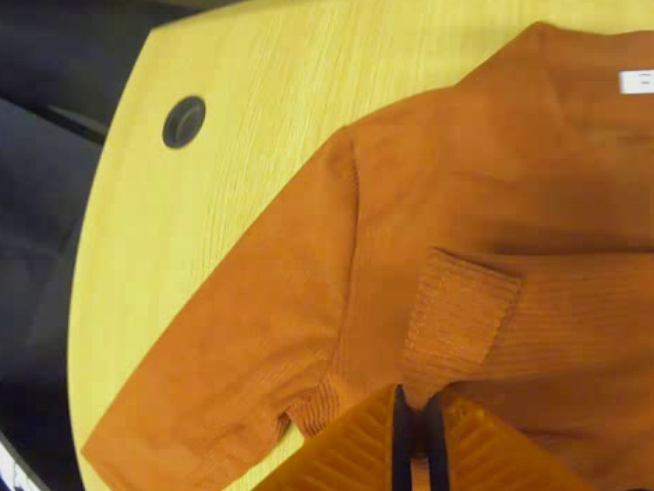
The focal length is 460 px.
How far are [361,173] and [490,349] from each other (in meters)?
0.147

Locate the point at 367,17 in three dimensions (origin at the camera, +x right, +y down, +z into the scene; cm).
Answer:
(2.6, -20.6, 31.8)

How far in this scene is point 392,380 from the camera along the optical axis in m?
0.239

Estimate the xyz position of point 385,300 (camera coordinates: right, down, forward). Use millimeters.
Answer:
(32, 36, 253)

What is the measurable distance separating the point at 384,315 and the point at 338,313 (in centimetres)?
3.0

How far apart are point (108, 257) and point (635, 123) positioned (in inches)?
18.73

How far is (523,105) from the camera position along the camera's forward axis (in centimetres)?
22.8

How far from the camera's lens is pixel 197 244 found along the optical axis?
1.186 feet

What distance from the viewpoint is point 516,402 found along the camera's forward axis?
0.194 m

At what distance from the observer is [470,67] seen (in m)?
0.266

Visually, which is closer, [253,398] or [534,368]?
[534,368]

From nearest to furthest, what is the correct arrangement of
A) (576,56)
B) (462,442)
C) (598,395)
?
(462,442) → (598,395) → (576,56)

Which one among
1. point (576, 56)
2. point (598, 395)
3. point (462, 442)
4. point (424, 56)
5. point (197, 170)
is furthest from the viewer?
point (197, 170)

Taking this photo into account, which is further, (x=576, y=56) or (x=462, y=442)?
(x=576, y=56)

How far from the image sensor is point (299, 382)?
275 mm

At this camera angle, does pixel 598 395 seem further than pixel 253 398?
No

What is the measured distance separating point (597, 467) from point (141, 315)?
375mm

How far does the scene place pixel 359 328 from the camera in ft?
0.846

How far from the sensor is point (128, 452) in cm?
34.9

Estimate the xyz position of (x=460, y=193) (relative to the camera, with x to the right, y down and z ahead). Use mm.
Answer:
(76, -33, 247)

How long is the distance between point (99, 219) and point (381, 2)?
0.381m

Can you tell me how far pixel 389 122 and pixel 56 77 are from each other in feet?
1.721

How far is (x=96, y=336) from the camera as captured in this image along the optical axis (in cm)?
42.8
